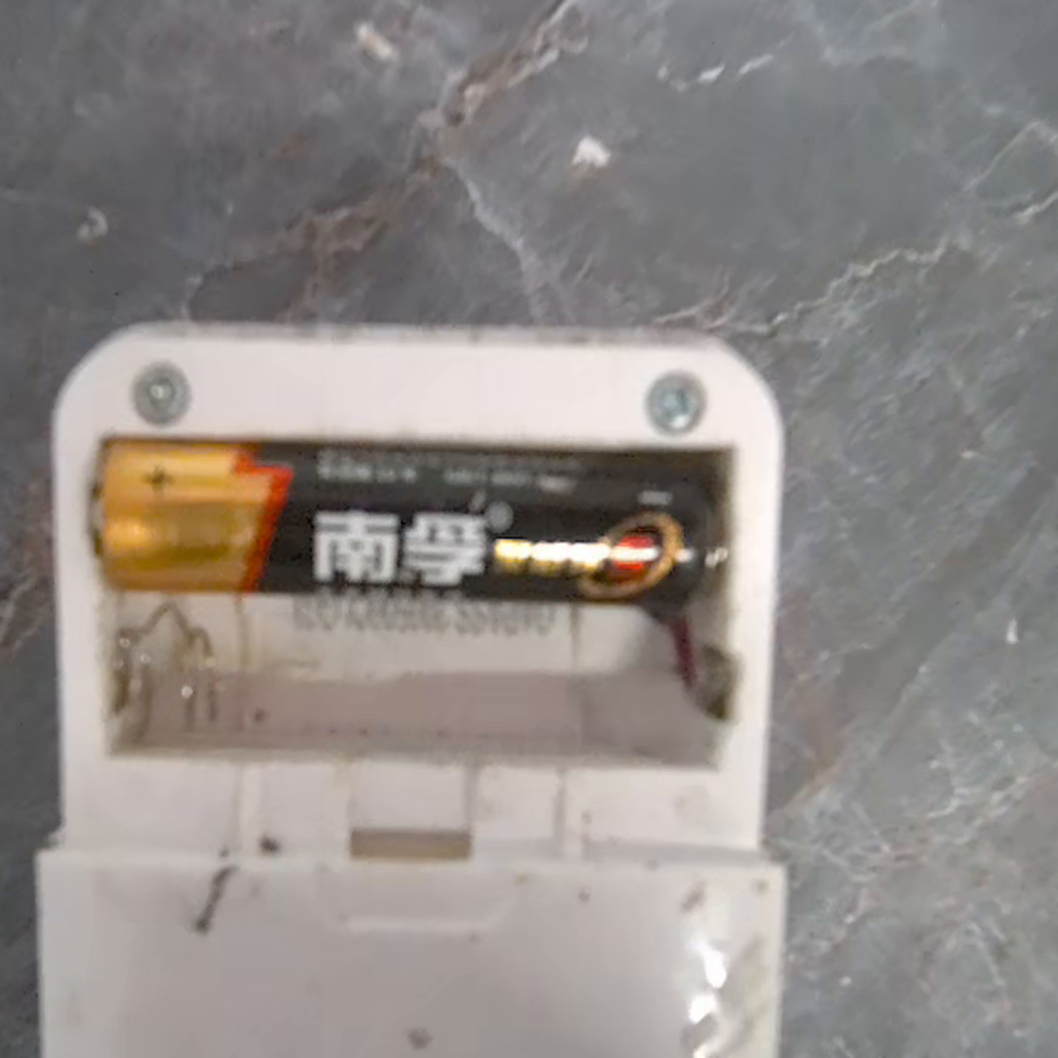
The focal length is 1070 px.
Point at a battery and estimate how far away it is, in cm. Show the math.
Position in the image: (219, 517)
Endpoints: (95, 507), (720, 536)
Size in pixels = sqrt((720 - 95)**2 + (536 - 507)**2) = 626 px
Physical size ~ 4.4 cm
Depth = focal length * physical size / size in pixels = 1070 * 4.4 / 626 = 7.5 cm
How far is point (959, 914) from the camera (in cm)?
15.1
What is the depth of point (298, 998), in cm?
7.7
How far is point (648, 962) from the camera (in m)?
0.08
